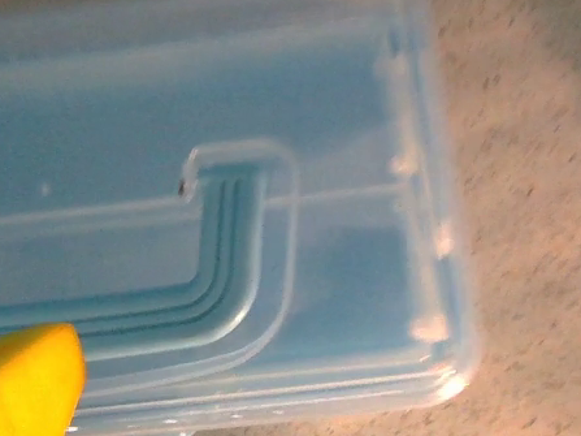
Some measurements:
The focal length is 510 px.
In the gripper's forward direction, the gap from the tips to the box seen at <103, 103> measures twenty-one centimetres.
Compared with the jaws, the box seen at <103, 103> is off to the left.
